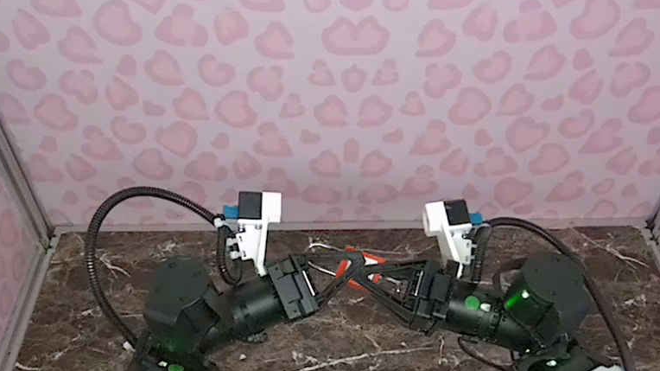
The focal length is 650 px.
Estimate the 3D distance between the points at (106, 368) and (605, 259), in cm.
89.6
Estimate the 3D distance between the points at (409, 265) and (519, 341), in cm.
13.8
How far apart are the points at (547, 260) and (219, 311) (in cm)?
31.4
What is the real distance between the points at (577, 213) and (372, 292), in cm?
74.6
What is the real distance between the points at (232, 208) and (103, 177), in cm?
59.7
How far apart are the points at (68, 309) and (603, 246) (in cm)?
96.8
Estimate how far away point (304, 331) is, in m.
1.080
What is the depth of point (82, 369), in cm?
103.5
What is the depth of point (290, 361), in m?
1.041
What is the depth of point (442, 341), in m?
1.067
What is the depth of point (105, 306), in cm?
61.8
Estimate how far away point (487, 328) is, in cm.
66.6
